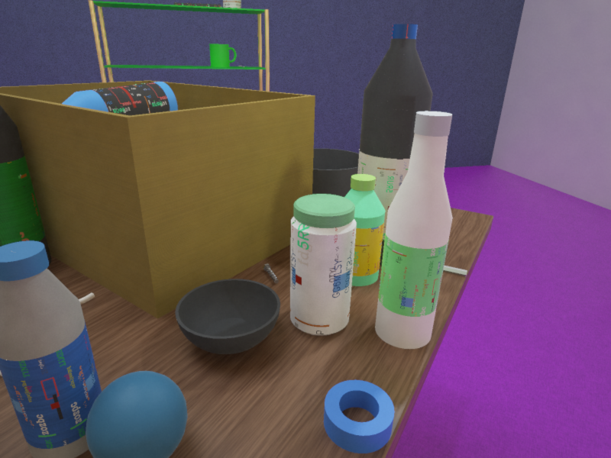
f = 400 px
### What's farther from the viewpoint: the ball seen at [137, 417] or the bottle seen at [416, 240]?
bottle

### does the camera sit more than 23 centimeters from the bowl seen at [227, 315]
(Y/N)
Y

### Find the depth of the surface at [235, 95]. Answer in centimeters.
66.9

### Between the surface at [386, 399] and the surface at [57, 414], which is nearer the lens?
surface at [57, 414]

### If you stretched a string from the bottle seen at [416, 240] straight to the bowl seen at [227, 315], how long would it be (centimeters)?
22.3

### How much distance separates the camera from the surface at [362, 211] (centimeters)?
48.8

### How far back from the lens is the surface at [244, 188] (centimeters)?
51.5

